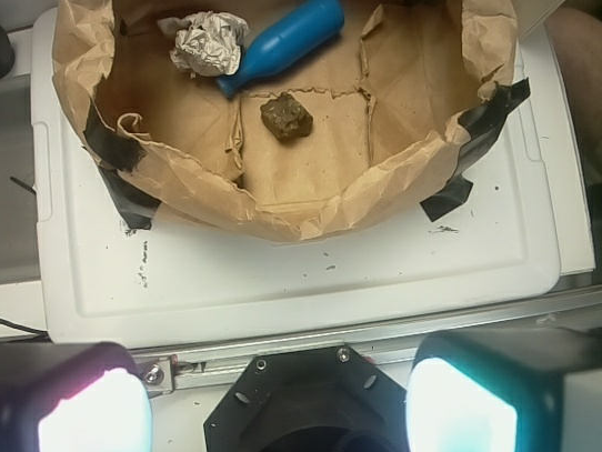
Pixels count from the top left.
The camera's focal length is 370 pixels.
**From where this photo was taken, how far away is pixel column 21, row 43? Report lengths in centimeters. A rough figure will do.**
30

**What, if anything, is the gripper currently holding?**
The gripper does not appear to be holding anything.

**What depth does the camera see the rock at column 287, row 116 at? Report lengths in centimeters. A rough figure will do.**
28

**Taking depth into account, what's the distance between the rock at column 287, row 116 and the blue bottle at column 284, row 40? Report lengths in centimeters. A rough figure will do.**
6

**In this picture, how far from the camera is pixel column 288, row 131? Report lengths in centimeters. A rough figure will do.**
28

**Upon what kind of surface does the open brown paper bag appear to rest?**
A white, plastic-looking surface.

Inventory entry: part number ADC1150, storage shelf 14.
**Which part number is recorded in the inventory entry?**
ADC1150

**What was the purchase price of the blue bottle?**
The photo cannot show this.

